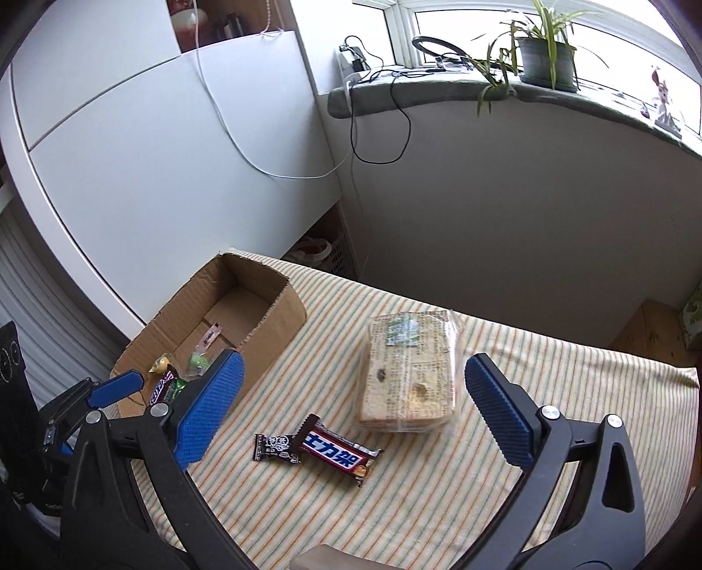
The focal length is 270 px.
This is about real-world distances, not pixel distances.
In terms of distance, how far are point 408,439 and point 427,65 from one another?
1321 millimetres

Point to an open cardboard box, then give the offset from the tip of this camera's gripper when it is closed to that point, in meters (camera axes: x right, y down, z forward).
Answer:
[281,325], offset (-0.077, 0.015, 0.149)

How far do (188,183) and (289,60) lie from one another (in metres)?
0.380

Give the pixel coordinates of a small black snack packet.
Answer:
(277,448)

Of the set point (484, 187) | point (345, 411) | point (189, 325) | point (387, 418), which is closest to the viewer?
point (387, 418)

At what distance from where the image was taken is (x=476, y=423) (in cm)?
19.4

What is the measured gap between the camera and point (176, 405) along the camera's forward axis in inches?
2.57

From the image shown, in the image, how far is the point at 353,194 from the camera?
0.746 metres

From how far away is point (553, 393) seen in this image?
0.608 ft

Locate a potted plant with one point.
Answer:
[544,48]

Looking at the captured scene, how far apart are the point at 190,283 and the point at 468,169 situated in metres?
0.567

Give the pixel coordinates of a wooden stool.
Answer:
(650,329)

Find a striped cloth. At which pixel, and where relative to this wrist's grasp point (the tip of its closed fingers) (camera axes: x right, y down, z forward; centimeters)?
[549, 373], offset (19.0, 5.7, 7.1)

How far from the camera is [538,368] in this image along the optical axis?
0.208m

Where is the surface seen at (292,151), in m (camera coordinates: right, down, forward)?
(-0.142, -0.297, 0.583)

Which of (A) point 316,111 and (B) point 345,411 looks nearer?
(B) point 345,411

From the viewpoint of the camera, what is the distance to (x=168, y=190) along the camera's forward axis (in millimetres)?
368

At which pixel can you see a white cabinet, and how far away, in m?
(154,167), 0.330 m

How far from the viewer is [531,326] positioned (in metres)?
0.691

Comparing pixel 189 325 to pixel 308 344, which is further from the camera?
pixel 189 325

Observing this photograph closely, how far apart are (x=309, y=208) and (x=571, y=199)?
2.083 feet

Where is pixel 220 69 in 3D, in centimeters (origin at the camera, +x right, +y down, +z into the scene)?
(-25.2, -39.7, 35.6)

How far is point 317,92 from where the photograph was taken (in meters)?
0.572
